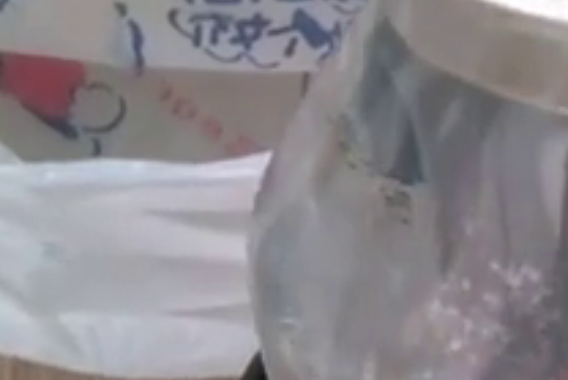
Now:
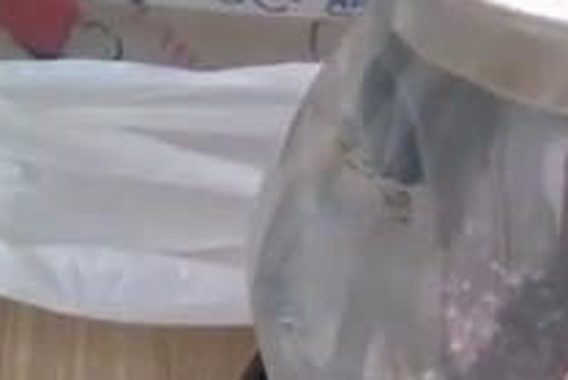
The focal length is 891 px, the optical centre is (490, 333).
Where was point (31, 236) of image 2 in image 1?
[52, 305]
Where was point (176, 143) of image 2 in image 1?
[185, 222]
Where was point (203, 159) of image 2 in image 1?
[210, 235]
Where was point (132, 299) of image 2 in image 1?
[145, 357]
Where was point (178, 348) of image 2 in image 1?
out of view
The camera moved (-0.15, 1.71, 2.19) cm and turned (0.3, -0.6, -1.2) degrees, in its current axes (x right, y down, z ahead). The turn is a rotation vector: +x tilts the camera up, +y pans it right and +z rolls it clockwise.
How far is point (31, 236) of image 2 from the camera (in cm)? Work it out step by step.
Match in image 1: (52, 305)
Lens distortion: small
Corrected for the turn = (52, 305) rotated by (-0.3, 0.6, 1.2) degrees = (64, 301)
Shift in y = 301 − 236 = 65 px
Pixels from centre = 301 − 333 = -32 px
Depth = (focal length × move down − pixels from centre × move ahead) / shift = (891 × 1.71 − (-32) × 2.19) / 65 = (1523.61 − (-70.08)) / 65 = 1593.69 / 65 = 24.5 cm
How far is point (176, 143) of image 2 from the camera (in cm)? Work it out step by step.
Match in image 1: (185, 222)
Lens distortion: small
Corrected for the turn = (185, 222) rotated by (-0.3, 0.6, 1.2) degrees = (198, 221)
Shift in y = 221 − 143 = 78 px
Pixels from centre = 221 − 333 = -112 px
Depth = (focal length × move down − pixels from centre × move ahead) / shift = (891 × 1.71 − (-112) × 2.19) / 78 = (1523.61 − (-245.28)) / 78 = 1768.89 / 78 = 22.7 cm
